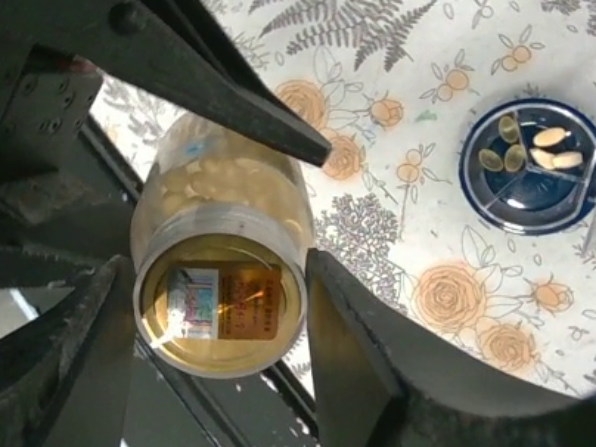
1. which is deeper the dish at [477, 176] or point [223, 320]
The dish at [477, 176], I'd say.
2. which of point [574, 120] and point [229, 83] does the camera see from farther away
Looks like point [574, 120].
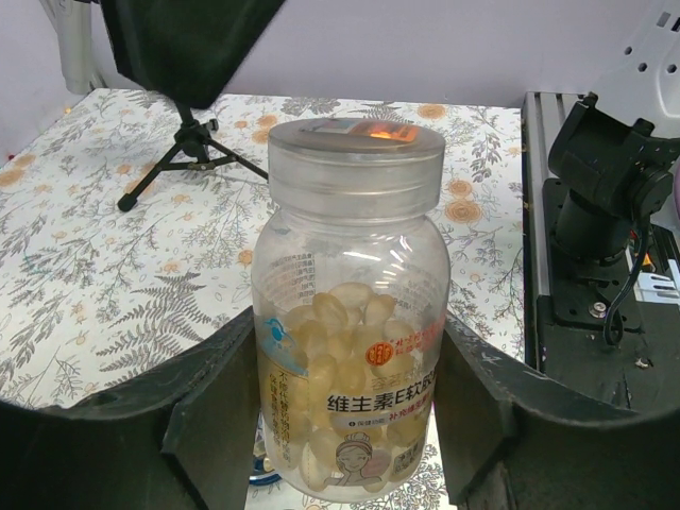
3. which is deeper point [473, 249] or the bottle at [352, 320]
Point [473, 249], I'd say.
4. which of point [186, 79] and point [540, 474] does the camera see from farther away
Looks like point [186, 79].
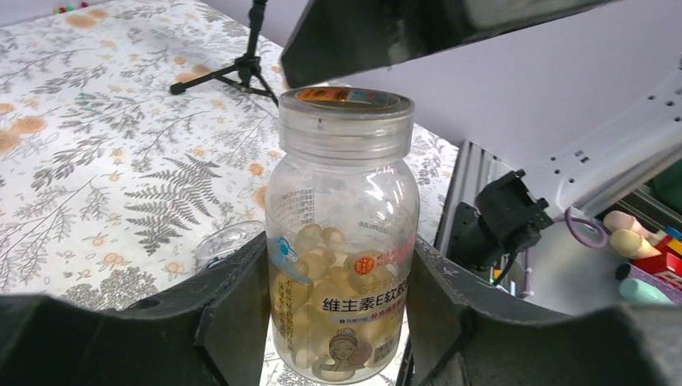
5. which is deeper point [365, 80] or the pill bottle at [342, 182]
Point [365, 80], I'd say.
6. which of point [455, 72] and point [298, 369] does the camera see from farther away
Looks like point [455, 72].
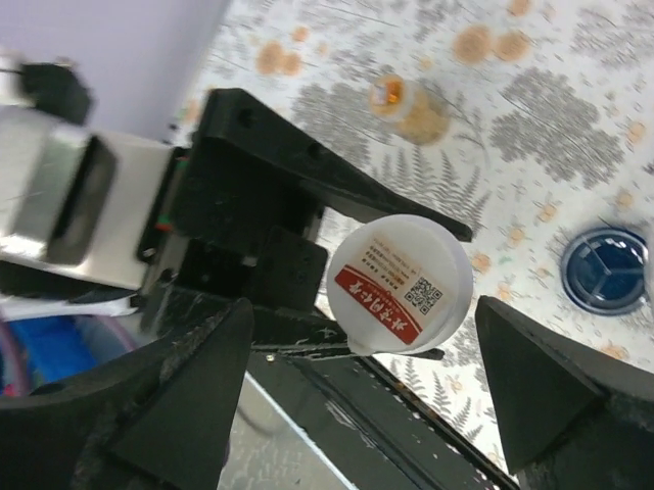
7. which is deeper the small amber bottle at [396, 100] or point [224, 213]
The small amber bottle at [396, 100], I'd say.
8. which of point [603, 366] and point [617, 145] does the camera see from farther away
Looks like point [617, 145].
